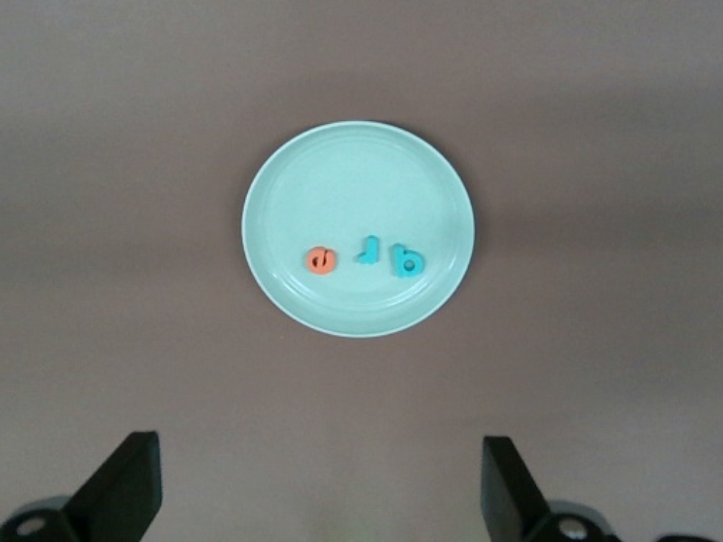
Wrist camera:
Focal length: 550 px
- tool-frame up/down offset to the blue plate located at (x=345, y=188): 2.9 in up.
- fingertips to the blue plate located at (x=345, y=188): 13.1 in.
